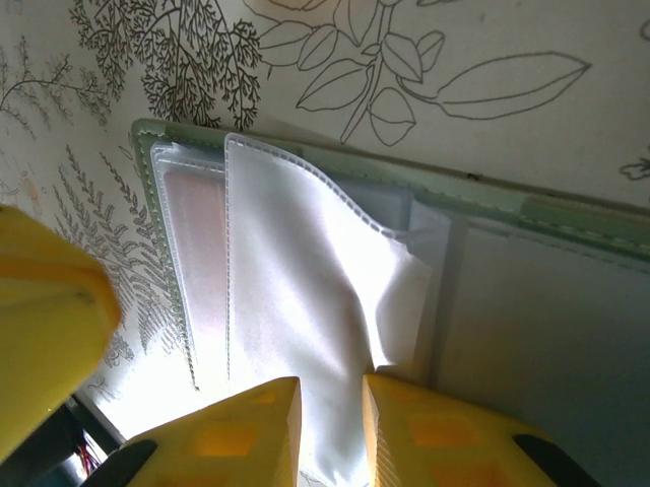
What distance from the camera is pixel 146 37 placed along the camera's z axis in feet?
0.336

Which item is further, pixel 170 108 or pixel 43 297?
pixel 170 108

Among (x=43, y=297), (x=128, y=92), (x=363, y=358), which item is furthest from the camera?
(x=128, y=92)

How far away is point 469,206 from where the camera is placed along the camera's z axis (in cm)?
6.6

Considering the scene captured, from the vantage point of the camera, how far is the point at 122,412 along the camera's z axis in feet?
0.908

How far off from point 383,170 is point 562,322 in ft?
0.129

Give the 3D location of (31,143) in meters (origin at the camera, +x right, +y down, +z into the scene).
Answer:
(-0.137, -0.046, 0.182)

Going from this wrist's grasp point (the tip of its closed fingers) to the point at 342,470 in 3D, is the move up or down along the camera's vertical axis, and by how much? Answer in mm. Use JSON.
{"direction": "down", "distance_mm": 29}

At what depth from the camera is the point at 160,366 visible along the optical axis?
0.191m

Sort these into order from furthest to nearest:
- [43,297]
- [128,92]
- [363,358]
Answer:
[128,92]
[363,358]
[43,297]

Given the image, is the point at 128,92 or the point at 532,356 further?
the point at 128,92

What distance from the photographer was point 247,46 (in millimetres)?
83

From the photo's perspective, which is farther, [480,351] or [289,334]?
[289,334]

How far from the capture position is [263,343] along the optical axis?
4.38 inches

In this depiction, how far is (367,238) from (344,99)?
27mm

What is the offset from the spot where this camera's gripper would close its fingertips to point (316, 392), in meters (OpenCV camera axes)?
(-0.004, 0.004, 0.011)

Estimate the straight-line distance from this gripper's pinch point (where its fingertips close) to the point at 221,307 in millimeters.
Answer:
45

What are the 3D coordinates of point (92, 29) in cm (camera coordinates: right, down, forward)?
(-7.0, -6.3, 11.6)

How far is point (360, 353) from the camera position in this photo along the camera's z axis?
0.294ft

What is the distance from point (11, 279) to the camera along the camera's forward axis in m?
0.068

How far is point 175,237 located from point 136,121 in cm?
3.8

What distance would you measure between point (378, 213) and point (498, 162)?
0.89 inches

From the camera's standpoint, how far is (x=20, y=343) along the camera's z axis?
62 mm

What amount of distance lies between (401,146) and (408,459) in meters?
0.051

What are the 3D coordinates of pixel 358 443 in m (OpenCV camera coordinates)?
(0.008, 0.053, 0.104)

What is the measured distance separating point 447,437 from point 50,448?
1.337ft

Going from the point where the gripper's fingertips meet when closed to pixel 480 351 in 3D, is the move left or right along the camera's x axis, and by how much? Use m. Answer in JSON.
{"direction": "right", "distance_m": 0.027}
